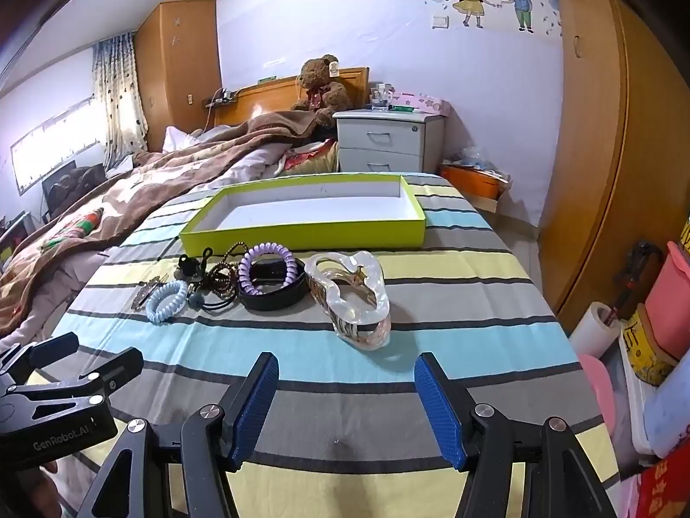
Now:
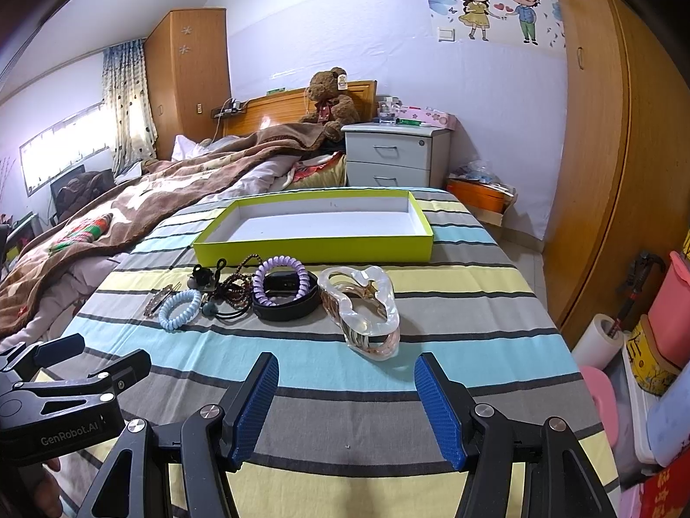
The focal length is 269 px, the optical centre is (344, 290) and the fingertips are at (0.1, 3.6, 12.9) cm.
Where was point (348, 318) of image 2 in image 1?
[336, 306]
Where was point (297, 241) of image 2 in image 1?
[286, 228]
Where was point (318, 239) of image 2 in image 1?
[307, 225]
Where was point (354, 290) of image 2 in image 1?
[343, 277]
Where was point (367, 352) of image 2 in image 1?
[356, 341]
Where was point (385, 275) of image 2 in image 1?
[375, 261]
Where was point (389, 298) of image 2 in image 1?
[379, 285]
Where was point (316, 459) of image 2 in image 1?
[305, 454]
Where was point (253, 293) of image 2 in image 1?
[239, 282]
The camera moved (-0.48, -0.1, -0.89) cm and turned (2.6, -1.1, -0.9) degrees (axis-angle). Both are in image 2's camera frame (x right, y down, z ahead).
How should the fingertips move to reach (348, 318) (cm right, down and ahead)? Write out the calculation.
Match in image 1: (336, 306)
Lens distortion: small
Corrected for the turn = (336, 306) rotated by (-2.6, 1.1, 0.9) degrees = (341, 318)
Disparity in x = 341 - 348 = -7 px, too small to triangulate
Depth by eye ~ 17.7 cm
Right of the camera = (x - centre x) * depth / focal length = (348 - 344) * 17.7 / 269 = 0.3 cm
Down from the camera = (y - centre y) * depth / focal length = (318 - 290) * 17.7 / 269 = 1.8 cm
Offset = (right, down, depth) - fingertips = (0.3, 1.8, 17.7) - (0.1, 3.6, 12.9) = (0.2, -1.8, 4.8) cm
If I closed now, would that point be between the fingertips? no
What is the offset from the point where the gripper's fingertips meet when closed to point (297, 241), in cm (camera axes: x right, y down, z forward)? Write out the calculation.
Match in image 1: (286, 228)
Lens distortion: small
Corrected for the turn = (286, 228) rotated by (-2.6, 1.1, 0.9) degrees = (293, 240)
Disparity in x = 293 - 297 = -4 px, too small to triangulate
Depth by eye ~ 27.2 cm
Right of the camera ~ -4.9 cm
Down from the camera ~ -5.1 cm
Offset = (right, down, depth) - fingertips = (-4.9, -5.1, 27.2) - (0.1, 3.6, 12.9) = (-5.0, -8.7, 14.3) cm
If I closed now, would that point be between the fingertips? no
